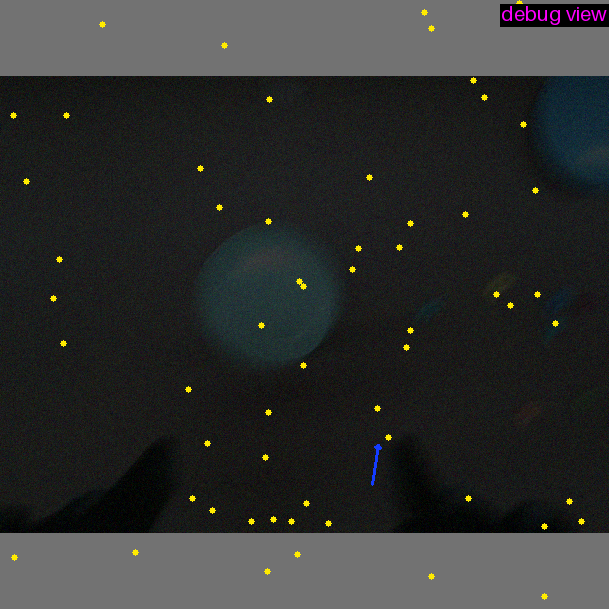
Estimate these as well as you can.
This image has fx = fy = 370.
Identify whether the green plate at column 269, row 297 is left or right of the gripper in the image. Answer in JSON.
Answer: {"value": "left"}
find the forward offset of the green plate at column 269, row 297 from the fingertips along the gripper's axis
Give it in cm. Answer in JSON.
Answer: {"value_cm": 38.4}
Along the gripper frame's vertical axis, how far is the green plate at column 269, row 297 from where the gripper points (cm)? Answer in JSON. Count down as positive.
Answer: {"down_cm": -4.5}
